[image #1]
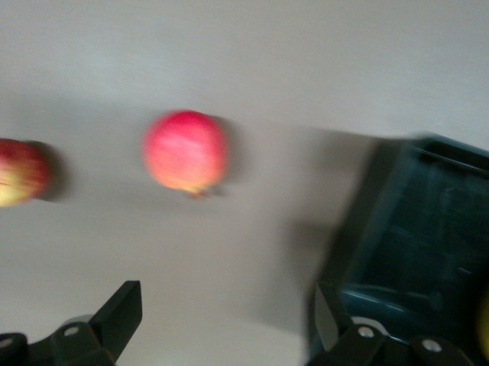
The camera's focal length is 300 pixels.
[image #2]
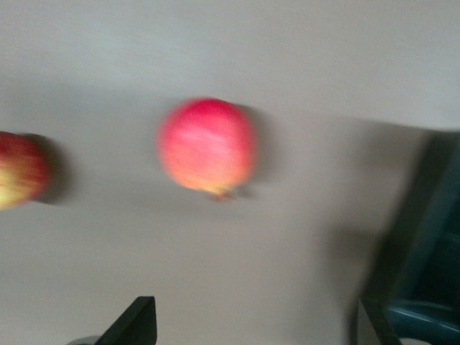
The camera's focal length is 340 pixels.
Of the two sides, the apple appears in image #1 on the left.
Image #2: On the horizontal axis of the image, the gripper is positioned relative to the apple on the right.
